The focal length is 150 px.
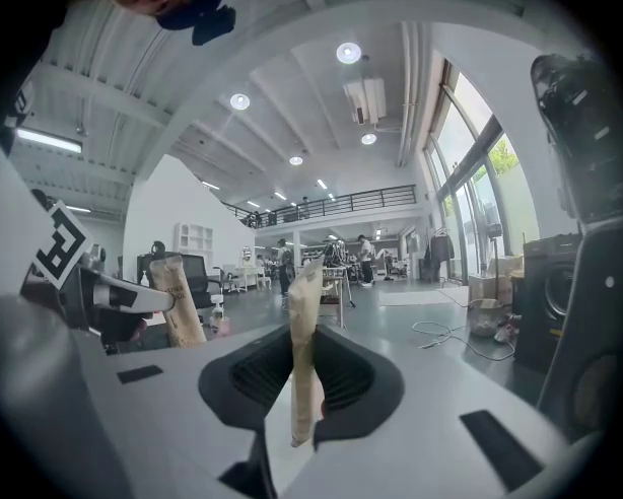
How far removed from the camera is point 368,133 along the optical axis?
421.3 centimetres

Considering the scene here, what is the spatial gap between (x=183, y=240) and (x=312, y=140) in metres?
5.84

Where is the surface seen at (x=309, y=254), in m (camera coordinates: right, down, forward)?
(-0.065, 0.194, 6.485)

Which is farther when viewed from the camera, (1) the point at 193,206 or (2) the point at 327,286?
(1) the point at 193,206

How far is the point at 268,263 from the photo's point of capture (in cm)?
597.1

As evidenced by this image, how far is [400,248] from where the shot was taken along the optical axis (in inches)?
231.59

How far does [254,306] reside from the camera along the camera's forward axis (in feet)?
9.27

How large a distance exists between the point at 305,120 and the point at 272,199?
13.661 ft

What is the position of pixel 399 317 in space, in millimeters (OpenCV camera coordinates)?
(1194, 929, 1828)

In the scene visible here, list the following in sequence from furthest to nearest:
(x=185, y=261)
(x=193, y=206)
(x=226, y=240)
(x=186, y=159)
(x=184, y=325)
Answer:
1. (x=186, y=159)
2. (x=226, y=240)
3. (x=193, y=206)
4. (x=185, y=261)
5. (x=184, y=325)

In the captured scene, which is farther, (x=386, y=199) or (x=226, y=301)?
(x=386, y=199)

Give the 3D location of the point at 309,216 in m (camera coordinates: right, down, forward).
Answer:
(-0.066, -1.471, 6.727)

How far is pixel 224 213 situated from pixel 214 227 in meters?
0.66

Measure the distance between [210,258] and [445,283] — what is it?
6398 millimetres

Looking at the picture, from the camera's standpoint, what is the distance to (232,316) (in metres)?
2.19

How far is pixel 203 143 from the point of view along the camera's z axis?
4644 mm

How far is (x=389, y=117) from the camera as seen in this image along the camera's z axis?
3636 millimetres

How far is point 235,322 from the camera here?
199.5cm

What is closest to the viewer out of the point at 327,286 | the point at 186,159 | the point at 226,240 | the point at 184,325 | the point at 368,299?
the point at 184,325

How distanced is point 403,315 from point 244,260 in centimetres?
477.0

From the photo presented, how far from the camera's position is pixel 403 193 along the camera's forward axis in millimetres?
5035

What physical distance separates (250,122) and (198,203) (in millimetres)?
3527

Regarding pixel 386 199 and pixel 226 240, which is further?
pixel 386 199
